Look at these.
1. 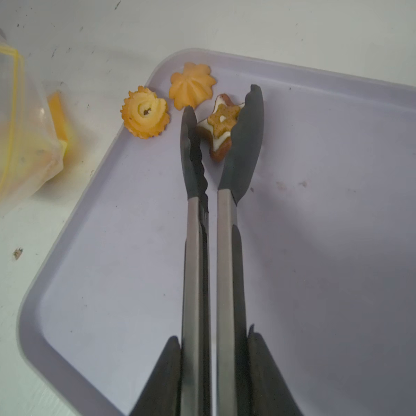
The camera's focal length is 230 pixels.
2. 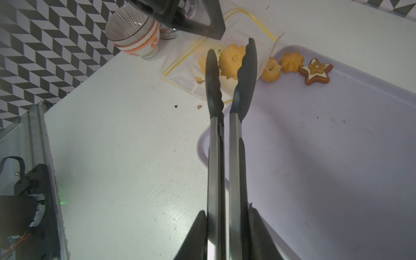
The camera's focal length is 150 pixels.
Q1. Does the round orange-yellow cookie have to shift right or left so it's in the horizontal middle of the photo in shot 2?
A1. left

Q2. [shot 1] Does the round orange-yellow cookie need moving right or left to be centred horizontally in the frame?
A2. right

